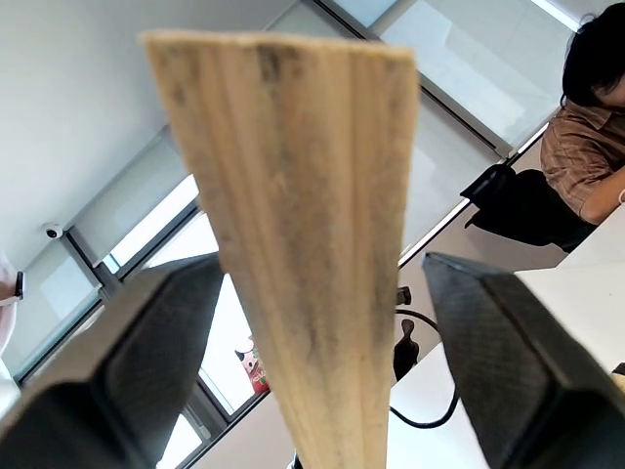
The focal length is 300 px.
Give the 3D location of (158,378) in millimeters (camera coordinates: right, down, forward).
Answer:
(-33, 27, 63)

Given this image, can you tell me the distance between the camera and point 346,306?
0.267 ft

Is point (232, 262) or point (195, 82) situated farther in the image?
point (232, 262)

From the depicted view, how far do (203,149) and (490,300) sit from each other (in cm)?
6.9

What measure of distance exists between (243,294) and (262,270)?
0.037 feet

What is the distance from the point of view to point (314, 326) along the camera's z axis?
0.275 ft

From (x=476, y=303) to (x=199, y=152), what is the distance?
0.07m

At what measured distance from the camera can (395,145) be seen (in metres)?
0.06

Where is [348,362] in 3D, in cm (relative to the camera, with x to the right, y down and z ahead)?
(1.0, 3.5, 9.2)

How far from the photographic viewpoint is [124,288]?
0.07 meters

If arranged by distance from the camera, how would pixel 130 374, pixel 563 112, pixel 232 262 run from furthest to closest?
pixel 563 112 → pixel 232 262 → pixel 130 374

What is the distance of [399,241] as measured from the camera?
0.254ft

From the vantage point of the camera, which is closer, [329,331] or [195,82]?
[195,82]

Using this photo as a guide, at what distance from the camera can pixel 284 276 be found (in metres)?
0.08

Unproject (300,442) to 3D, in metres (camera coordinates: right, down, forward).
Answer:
(-0.006, 0.075, 0.116)

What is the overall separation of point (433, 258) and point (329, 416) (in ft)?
0.21

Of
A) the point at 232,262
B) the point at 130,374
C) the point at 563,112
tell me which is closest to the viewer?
the point at 130,374

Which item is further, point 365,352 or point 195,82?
point 365,352

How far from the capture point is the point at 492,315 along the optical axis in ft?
0.21

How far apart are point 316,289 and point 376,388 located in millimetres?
48

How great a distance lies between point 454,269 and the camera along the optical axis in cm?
8.0

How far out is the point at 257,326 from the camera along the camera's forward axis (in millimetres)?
87

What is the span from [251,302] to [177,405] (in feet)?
0.10
